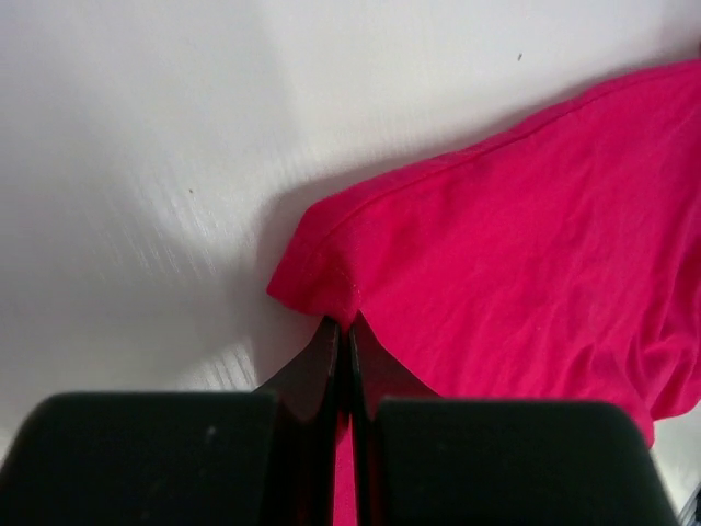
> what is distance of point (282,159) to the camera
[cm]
roughly 14.6 cm
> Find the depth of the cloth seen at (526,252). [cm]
roughly 22.8 cm
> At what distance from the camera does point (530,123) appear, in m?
roughly 0.216 m
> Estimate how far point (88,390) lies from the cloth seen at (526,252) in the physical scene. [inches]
roughly 8.0 in
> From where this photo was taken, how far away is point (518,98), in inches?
roughly 8.3 in
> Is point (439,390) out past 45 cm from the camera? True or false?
false
